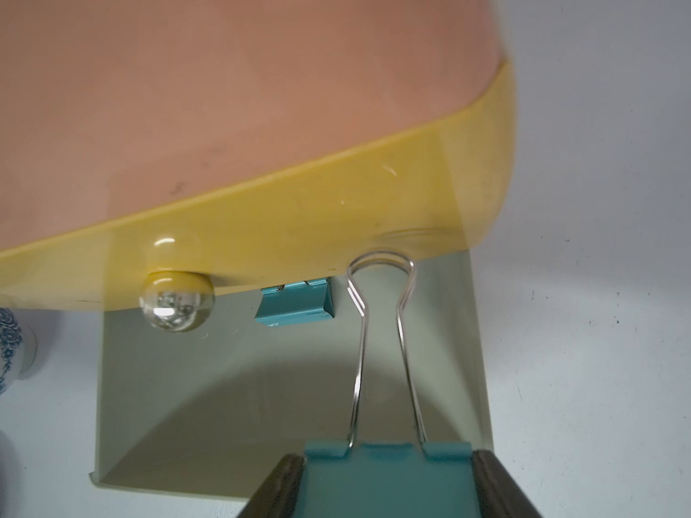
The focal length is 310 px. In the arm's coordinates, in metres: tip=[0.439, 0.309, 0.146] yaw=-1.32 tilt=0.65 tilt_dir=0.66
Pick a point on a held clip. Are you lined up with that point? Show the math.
Held clip: pixel (387, 495)
Where the gripper would land if it went straight down: (371, 461)
Gap right in the image ≈ 0.008 m
Gap up in the image ≈ 0.000 m
Image right, in the arm's axes = (cos(yaw), sin(yaw)) = (cos(-1.32), sin(-1.32)) = (0.248, -0.969)
Image up, in the arm's axes = (-sin(yaw), cos(yaw)) = (0.969, 0.248)
Move = gap right * image right + gap up * image up = 0.008 * (0.248, -0.969) + 0.000 * (0.969, 0.248) = (0.002, -0.008) m
Target = tip + move = (0.439, 0.309) + (0.002, -0.008) = (0.441, 0.301) m
Distance to move = sqrt(0.002^2 + (-0.008)^2) = 0.008 m
Lined up (within 0.02 m)? 0.008 < 0.02, so yes
